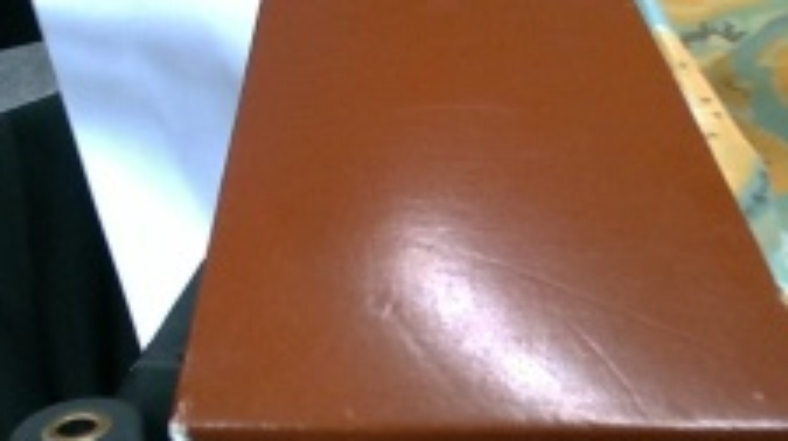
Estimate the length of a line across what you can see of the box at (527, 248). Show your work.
Real span ≈ 5.5 cm
Edge pixels: (211, 248), (758, 248)
Span in the image = 758 − 211 = 547 px
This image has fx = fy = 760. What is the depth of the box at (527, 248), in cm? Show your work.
Distance from the camera = focal length × real span ÷ span in the image = 760 × 5.5 ÷ 547 = 7.6 cm
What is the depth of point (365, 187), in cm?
8.1
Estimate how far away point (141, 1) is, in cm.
37.6
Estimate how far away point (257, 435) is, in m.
0.061
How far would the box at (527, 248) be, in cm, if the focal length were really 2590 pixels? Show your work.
Distance from the camera = focal length × real span ÷ span in the image = 2590 × 5.5 ÷ 547 = 26.0 cm
